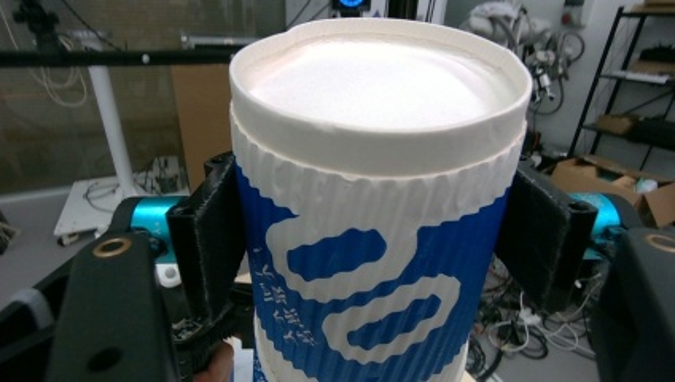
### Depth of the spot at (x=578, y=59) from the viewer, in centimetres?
Around 274.5 cm.

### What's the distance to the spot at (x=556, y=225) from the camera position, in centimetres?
Around 7.4 cm.

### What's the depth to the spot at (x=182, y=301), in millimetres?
Around 230 mm.

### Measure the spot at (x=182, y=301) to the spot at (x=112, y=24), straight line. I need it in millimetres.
Around 2524 mm.

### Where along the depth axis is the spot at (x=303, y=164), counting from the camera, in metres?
Around 0.060 m.

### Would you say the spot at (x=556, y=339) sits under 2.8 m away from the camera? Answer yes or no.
Yes.

